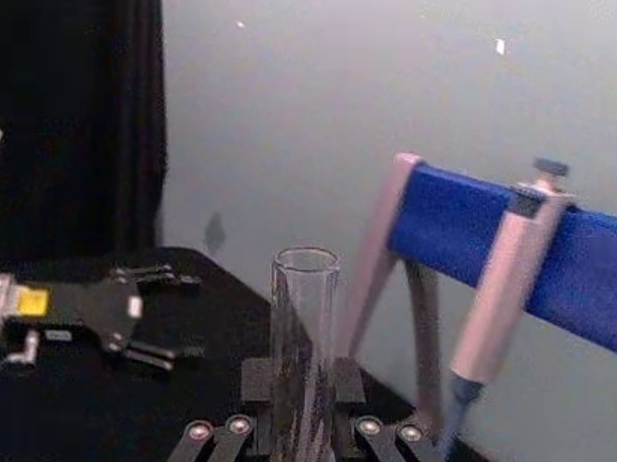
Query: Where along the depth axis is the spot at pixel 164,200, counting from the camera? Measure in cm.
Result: 108.5 centimeters
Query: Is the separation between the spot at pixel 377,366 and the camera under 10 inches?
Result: no
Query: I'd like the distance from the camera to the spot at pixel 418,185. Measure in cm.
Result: 44.1 centimeters
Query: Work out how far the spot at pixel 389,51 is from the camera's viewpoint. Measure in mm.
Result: 593 millimeters
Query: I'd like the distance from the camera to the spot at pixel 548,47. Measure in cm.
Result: 45.9 centimeters
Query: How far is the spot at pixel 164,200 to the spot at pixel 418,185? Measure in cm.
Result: 73.2 centimeters
